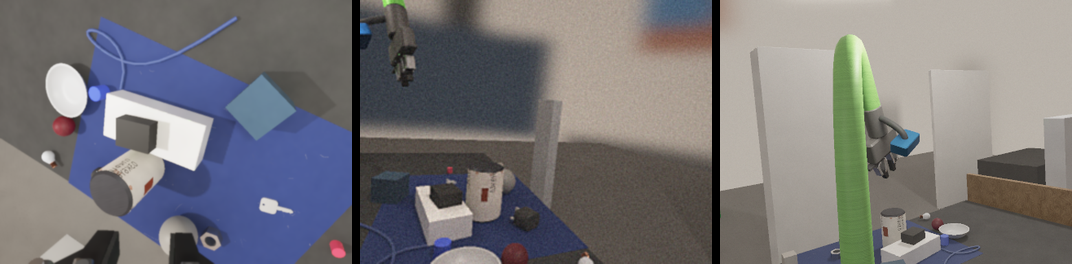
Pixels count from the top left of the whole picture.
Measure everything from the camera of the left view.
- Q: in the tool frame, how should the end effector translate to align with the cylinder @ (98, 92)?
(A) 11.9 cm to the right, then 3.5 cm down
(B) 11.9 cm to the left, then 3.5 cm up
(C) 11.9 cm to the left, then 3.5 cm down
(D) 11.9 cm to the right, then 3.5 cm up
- (B)
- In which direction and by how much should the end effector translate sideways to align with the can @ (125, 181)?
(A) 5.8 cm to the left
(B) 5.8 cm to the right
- (A)
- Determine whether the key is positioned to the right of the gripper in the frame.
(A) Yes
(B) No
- (A)
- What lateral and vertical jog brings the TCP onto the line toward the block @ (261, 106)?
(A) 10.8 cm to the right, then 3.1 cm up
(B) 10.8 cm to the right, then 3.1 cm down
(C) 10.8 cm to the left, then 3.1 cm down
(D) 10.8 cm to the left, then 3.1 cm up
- (A)
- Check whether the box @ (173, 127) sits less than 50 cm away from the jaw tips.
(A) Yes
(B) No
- (A)
